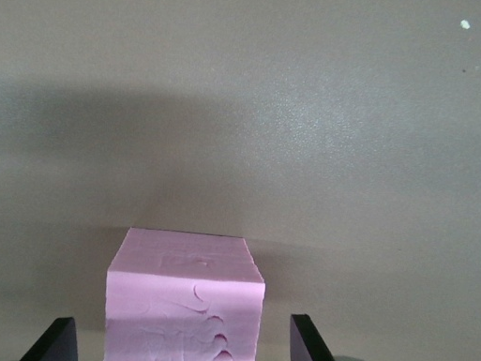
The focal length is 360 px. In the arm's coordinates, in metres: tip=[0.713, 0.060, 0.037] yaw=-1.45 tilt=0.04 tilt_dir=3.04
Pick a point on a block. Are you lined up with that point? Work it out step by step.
Block: at (185, 292)
Going straight down, the gripper lands at: (183, 322)
Gap right in the picture ≈ 0.003 m
Gap up in the picture ≈ 0.026 m
Picture right, in the arm's axes = (cos(yaw), sin(yaw)) = (cos(-1.45), sin(-1.45)) = (0.121, -0.993)
Picture up, in the arm's axes = (-sin(yaw), cos(yaw)) = (0.993, 0.121)
Move = gap right * picture right + gap up * picture up = 0.003 * (0.121, -0.993) + 0.026 * (0.993, 0.121) = (0.026, 0.000) m
Goal = tip + move = (0.713, 0.060) + (0.026, 0.000) = (0.739, 0.060) m
Distance to move = sqrt(0.026^2 + 0.000^2) = 0.026 m
Lined up (within 0.02 m)? 0.026 >= 0.02, so no
